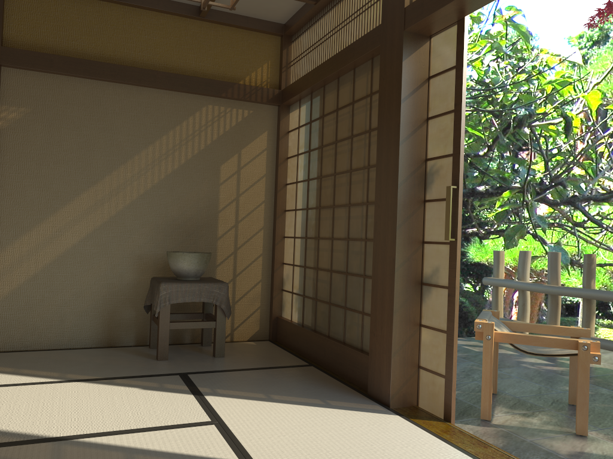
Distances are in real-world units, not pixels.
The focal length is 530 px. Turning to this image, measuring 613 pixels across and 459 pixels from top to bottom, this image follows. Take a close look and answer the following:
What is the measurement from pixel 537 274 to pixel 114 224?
21.5 feet

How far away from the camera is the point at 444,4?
9.19ft

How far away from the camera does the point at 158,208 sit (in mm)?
4631

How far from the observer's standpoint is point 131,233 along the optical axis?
4546 mm

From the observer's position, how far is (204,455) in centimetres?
232

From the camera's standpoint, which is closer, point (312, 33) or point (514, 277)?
point (312, 33)

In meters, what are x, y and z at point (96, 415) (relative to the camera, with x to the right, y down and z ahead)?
(-1.10, 0.97, 2.78)

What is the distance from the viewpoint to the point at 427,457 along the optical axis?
2394 millimetres

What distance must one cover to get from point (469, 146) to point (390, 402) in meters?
6.71

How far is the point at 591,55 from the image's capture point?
7.99 metres

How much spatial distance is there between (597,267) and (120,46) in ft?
23.2

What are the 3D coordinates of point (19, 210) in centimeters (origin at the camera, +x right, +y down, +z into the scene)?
(-227, -15, 420)

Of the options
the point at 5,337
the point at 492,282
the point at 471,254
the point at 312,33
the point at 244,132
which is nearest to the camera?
the point at 5,337

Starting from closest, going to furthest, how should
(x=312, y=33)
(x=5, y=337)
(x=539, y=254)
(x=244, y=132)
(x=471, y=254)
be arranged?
(x=5, y=337)
(x=312, y=33)
(x=244, y=132)
(x=539, y=254)
(x=471, y=254)

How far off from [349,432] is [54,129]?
11.0ft

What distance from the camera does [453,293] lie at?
9.58ft

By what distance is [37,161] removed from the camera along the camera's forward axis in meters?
4.25

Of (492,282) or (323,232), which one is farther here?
(492,282)

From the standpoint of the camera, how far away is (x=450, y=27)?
3.06 metres

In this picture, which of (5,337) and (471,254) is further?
(471,254)

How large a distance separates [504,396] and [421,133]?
201 cm

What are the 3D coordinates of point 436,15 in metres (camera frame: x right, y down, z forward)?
(0.71, -1.18, 2.91)

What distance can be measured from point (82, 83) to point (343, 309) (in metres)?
2.82
